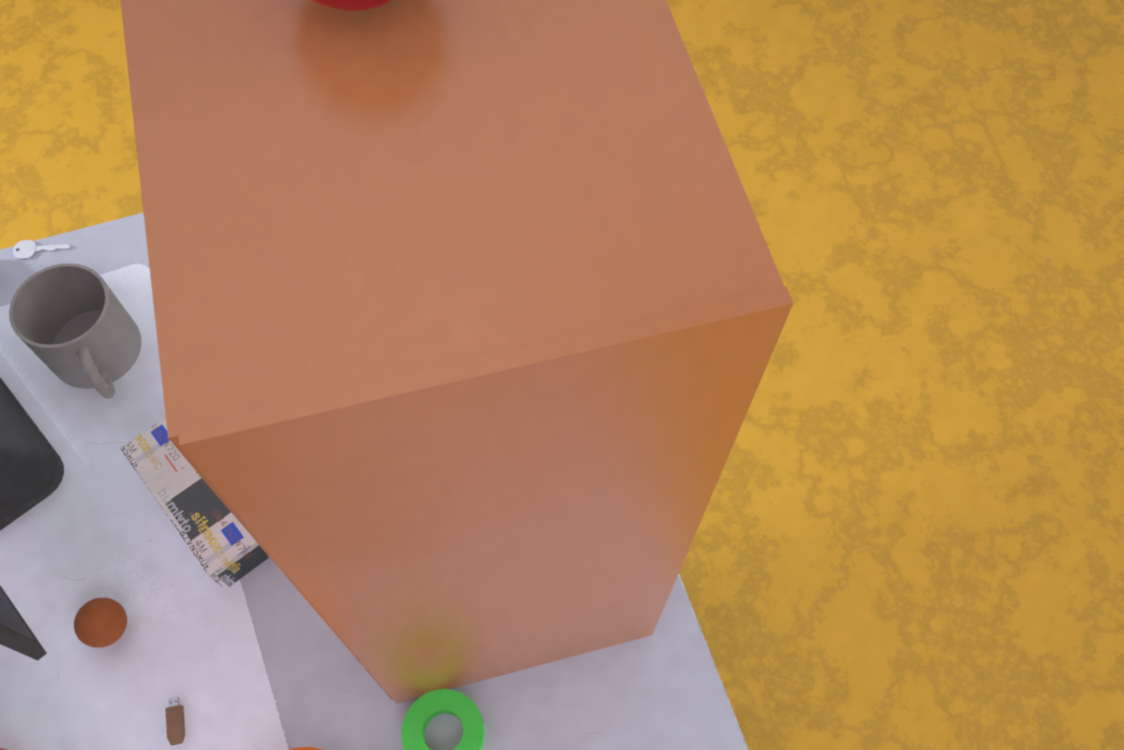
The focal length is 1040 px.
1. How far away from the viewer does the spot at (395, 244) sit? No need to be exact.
~15 in
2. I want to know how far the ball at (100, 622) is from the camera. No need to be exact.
~33 in
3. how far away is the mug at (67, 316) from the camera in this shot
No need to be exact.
~38 in
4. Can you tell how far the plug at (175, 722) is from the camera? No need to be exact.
~32 in
